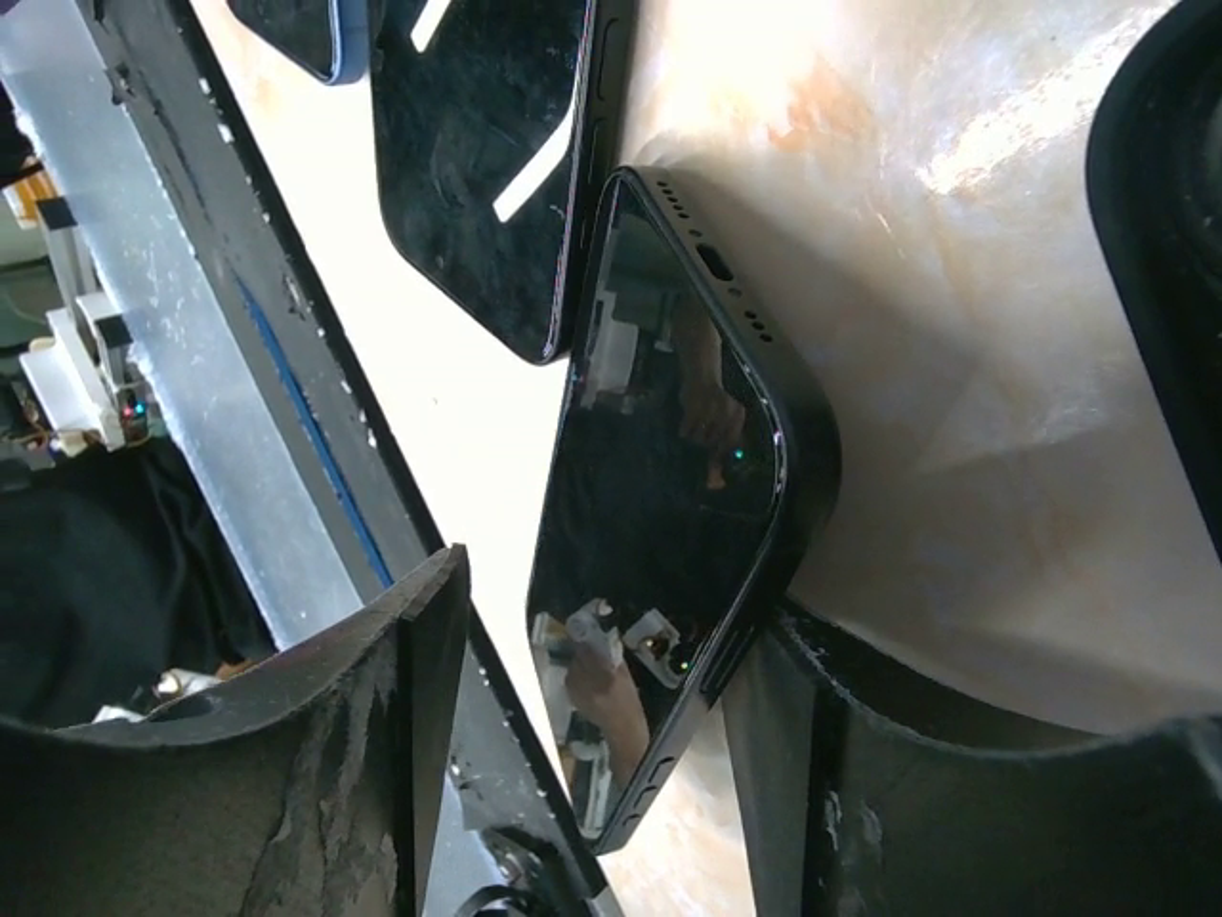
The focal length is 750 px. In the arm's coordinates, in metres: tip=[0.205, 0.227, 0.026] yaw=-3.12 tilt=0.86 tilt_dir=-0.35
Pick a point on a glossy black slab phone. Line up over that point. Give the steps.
Glossy black slab phone: at (659, 459)
Going straight down, the gripper lands at: (596, 563)
Gap right in the picture: about 0.014 m
Gap up in the picture: about 0.031 m
Picture right, in the arm's axes = (cos(yaw), sin(yaw)) = (cos(-3.12), sin(-3.12)) = (-1.000, -0.022)
Picture up, in the arm's axes = (-sin(yaw), cos(yaw)) = (0.022, -1.000)
Move = gap right * picture right + gap up * picture up = 0.014 * (-1.000, -0.022) + 0.031 * (0.022, -1.000) = (-0.013, -0.031) m
Target = tip + move = (0.205, 0.227) + (-0.013, -0.031) = (0.192, 0.196) m
Distance to move = sqrt((-0.013)^2 + (-0.031)^2) = 0.034 m
Lined up before the move (within 0.02 m)? 0.034 >= 0.02, so no
